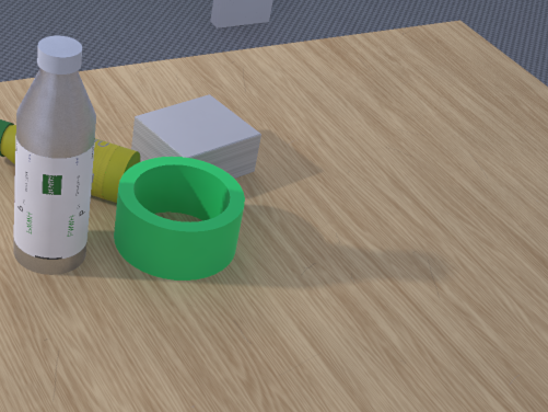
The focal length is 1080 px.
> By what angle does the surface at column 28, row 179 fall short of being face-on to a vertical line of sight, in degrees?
90°
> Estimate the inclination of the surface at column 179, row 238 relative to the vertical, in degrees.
0°
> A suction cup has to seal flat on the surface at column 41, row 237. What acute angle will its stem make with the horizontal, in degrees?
0°
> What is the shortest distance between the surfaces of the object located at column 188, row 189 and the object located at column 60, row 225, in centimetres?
2.5 centimetres
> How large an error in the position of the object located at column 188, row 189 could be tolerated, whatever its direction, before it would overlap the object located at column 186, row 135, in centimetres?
0.9 centimetres
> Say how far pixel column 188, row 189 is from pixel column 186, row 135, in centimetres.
5.9 centimetres
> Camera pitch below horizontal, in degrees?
35°
